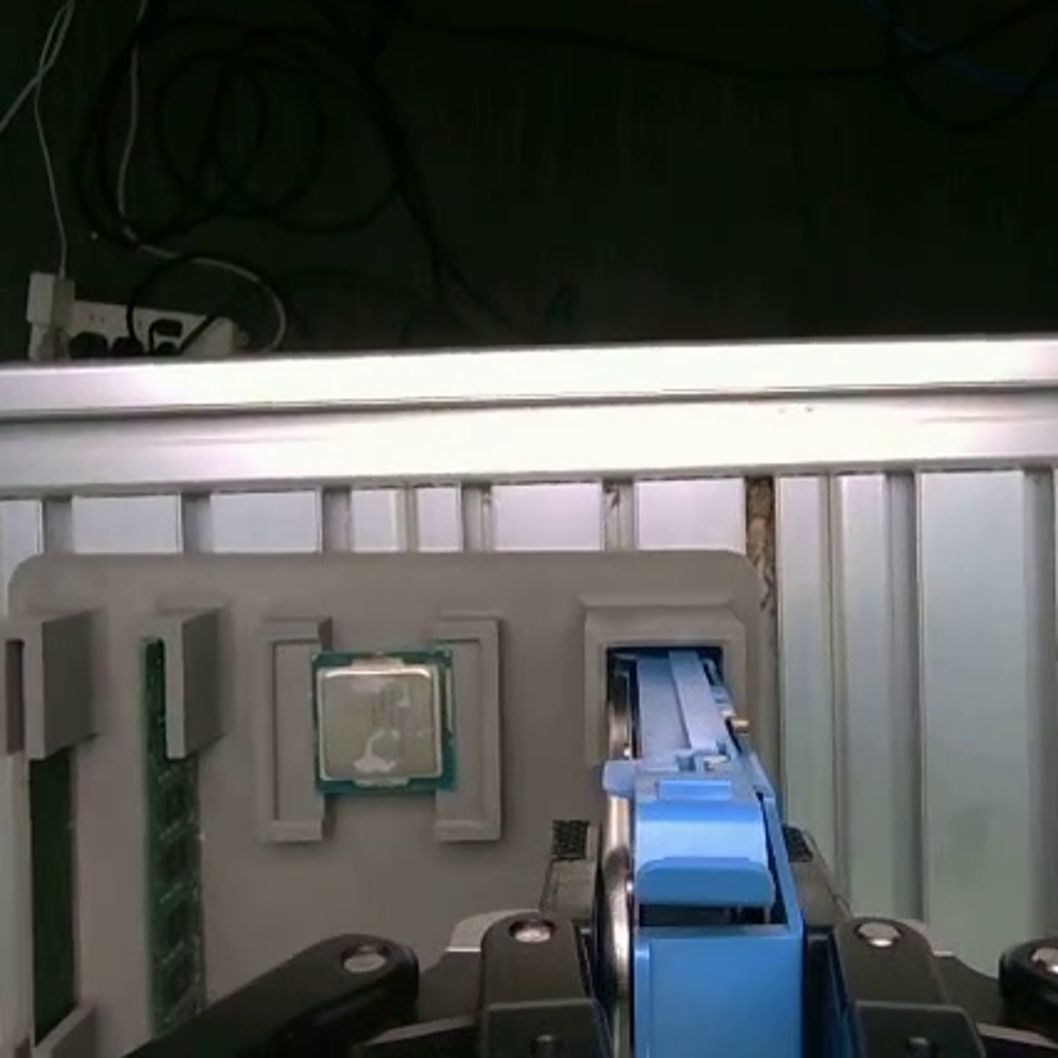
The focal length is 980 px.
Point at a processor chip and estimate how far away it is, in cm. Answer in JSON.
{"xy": [385, 717], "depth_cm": 25.7}
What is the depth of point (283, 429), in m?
0.277
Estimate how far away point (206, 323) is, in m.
1.088
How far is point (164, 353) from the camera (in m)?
1.057
